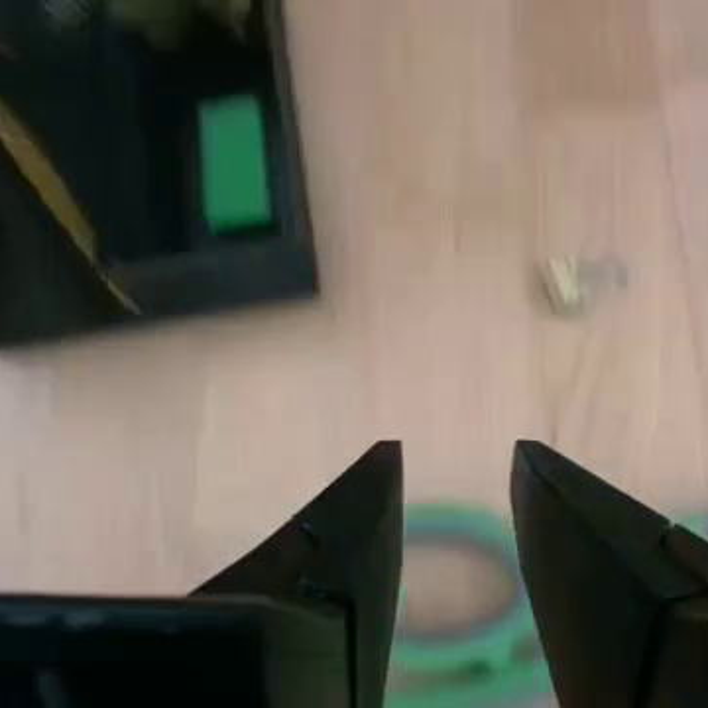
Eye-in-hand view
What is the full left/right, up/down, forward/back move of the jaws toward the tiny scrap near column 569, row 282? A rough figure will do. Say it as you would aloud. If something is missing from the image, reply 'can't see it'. Five centimetres to the right, then one centimetre up, then nine centimetres forward
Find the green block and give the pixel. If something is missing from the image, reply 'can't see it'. column 231, row 162
